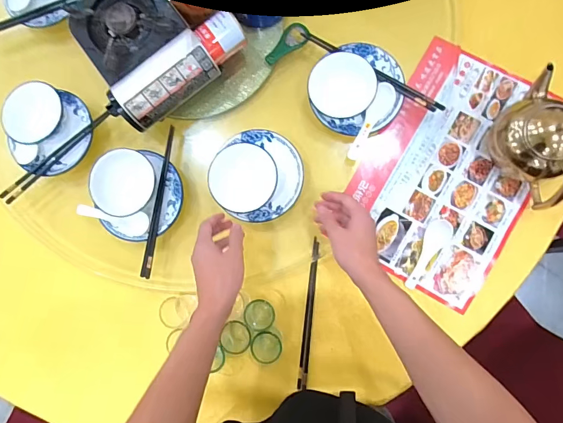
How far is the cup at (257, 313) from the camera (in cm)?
64.0
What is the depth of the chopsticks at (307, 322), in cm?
66.2
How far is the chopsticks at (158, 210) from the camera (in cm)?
65.1
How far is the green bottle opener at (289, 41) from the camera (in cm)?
68.1
